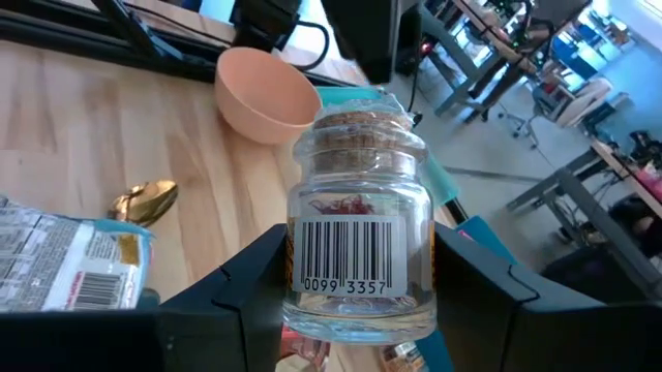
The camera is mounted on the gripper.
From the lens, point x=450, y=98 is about 343.4 cm away.
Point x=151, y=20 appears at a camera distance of 49.9 cm.
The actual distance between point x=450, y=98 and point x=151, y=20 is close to 335.4 cm.
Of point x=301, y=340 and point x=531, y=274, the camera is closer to point x=531, y=274.
